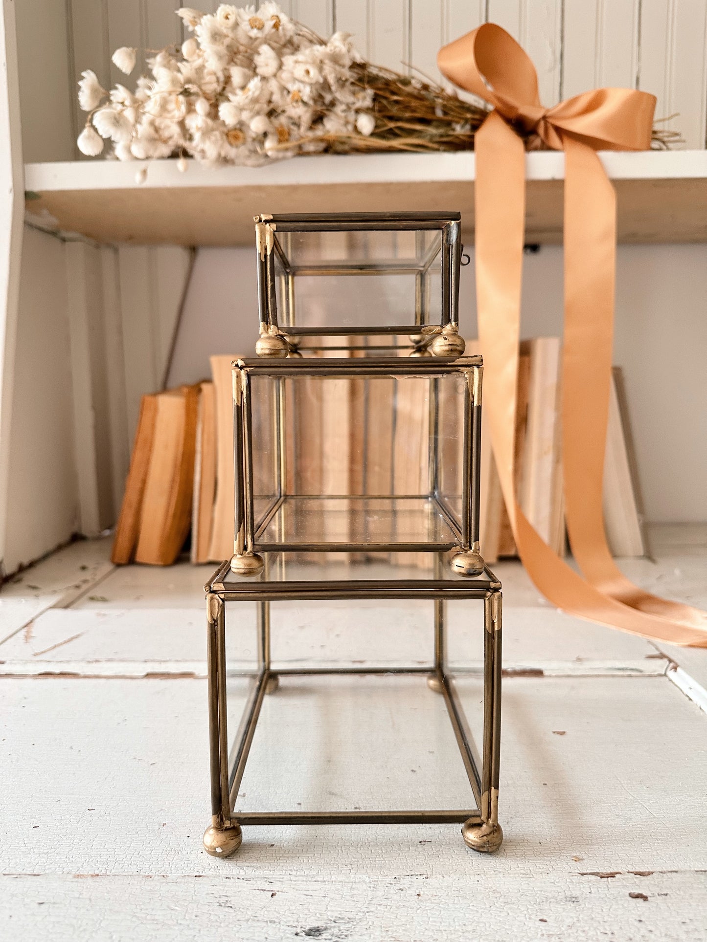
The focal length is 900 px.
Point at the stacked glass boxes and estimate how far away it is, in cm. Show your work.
Position in the image: (355, 510)
Edges: (346, 821), (360, 218)
Apparent span = sqrt((360 - 346)^2 + (821 - 218)^2) = 603 px
Physical span ≈ 21.5 cm
Distance = focal length * physical span / apparent span = 900 * 21.5 / 603 = 32.1 cm
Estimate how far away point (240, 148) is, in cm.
43.4
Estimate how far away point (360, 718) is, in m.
0.35
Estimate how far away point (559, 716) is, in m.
0.35
